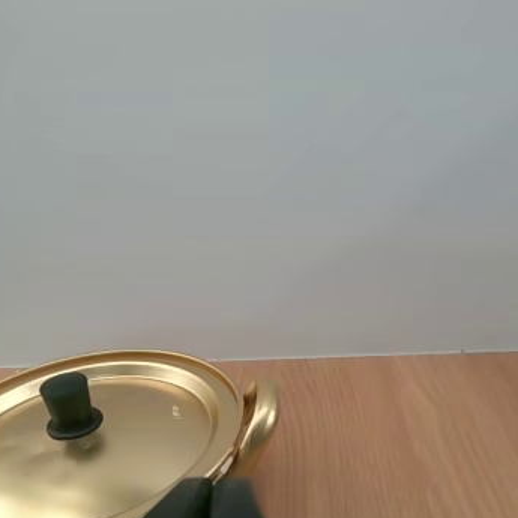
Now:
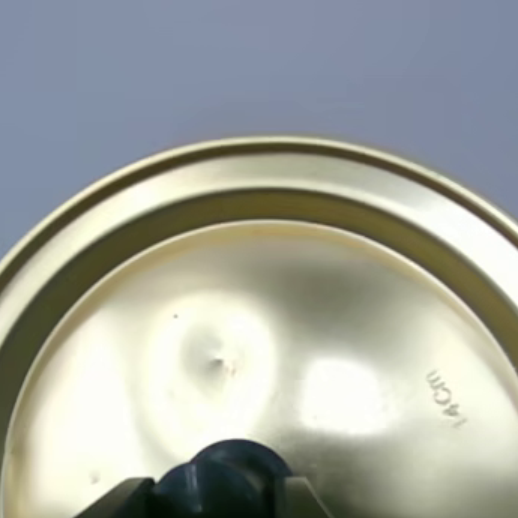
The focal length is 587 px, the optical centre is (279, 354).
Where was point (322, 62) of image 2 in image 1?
out of view
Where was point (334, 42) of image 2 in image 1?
out of view
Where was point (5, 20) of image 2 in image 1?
out of view
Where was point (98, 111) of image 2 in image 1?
out of view
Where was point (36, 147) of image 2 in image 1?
out of view
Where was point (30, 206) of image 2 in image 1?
out of view
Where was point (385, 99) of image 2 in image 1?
out of view
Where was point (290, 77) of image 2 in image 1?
out of view
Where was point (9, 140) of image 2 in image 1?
out of view
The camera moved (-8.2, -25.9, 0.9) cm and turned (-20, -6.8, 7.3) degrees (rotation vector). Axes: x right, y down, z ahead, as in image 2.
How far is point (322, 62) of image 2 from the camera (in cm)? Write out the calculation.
In image 1: out of view, so can't triangulate
Depth by eye ≈ 22.6 cm
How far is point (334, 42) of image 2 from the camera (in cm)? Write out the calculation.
In image 1: out of view, so can't triangulate
Depth by eye ≈ 22.0 cm
